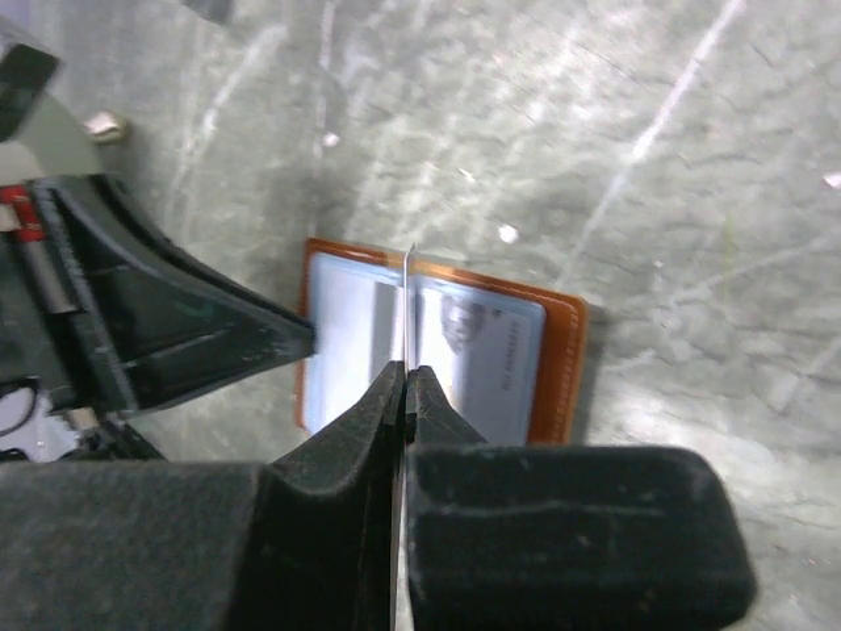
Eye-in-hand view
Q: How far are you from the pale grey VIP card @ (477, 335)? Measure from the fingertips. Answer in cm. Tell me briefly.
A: approx 4.9 centimetres
